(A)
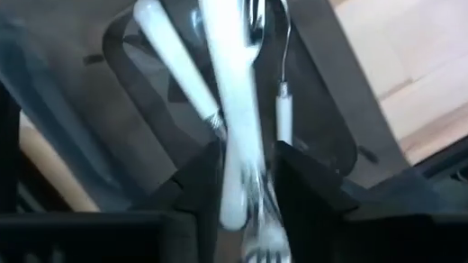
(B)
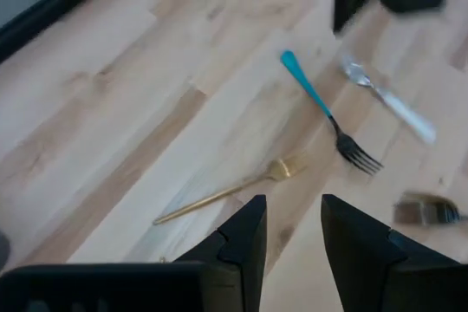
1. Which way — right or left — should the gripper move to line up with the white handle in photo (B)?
right
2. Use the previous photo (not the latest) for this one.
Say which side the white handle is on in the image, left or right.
left
